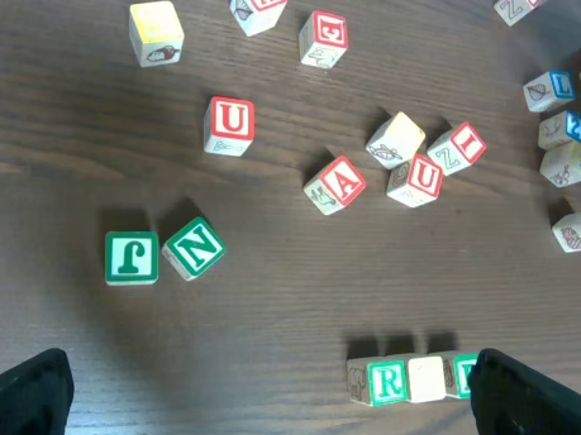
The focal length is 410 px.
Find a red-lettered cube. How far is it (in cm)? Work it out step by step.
Pixel: (229, 124)
Edges: (229, 99), (229, 154)
Apparent size = 154 - 99 = 55 px
True size: about 3.9 cm
Depth = focal length * true size / apparent size = 410 * 3.9 / 55 = 29.1 cm
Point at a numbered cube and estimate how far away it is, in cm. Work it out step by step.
Pixel: (324, 32)
Edges: (299, 39), (347, 39)
Apparent size = 347 - 299 = 48 px
True size: about 4.0 cm
Depth = focal length * true size / apparent size = 410 * 4.0 / 48 = 34.2 cm
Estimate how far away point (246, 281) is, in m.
0.30
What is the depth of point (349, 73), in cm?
36.5
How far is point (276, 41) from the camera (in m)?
0.35
